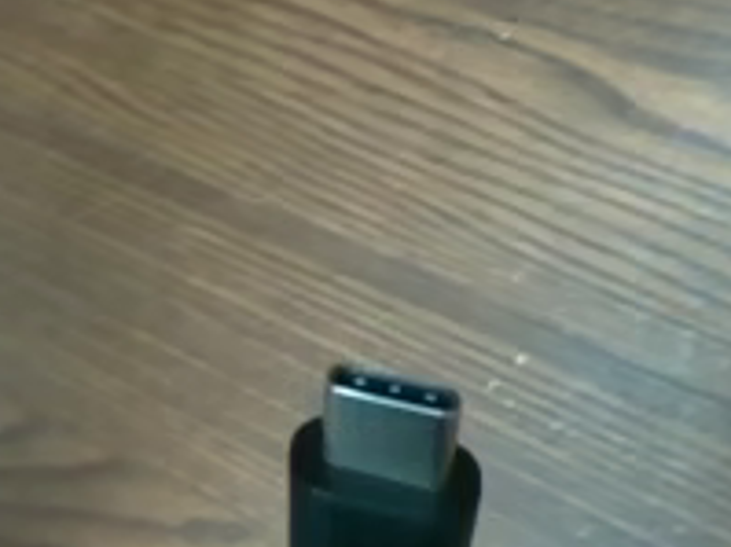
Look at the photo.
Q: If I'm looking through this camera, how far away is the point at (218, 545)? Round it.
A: 14 inches
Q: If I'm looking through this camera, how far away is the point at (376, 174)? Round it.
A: 13 inches
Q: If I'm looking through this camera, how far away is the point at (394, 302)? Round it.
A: 13 inches
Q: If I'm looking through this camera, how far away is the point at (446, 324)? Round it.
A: 13 inches
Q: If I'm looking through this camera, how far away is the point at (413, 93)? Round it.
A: 13 inches
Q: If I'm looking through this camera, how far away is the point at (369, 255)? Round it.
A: 13 inches
